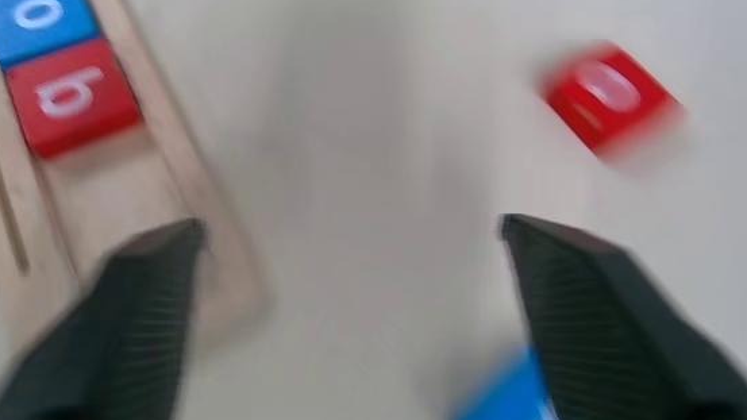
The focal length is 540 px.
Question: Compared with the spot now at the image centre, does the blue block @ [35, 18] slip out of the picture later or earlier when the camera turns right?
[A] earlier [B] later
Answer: [A]

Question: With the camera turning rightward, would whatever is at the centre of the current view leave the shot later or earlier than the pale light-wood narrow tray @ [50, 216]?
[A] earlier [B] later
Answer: [B]

